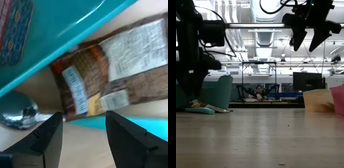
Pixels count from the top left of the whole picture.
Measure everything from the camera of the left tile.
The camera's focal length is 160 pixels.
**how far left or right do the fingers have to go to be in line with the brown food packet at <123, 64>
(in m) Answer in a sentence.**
Measured left/right from the fingertips, the brown food packet at <123, 64> sits 0.04 meters to the right.

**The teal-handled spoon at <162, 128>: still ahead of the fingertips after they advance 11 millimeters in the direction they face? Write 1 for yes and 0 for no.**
1

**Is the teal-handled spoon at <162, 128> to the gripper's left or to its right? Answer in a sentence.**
Aligning the TCP with the teal-handled spoon at <162, 128> requires a shift to the right.

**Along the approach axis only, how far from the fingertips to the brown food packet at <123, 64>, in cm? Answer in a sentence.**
The axial distance from the jaws to the brown food packet at <123, 64> is 4 centimeters.

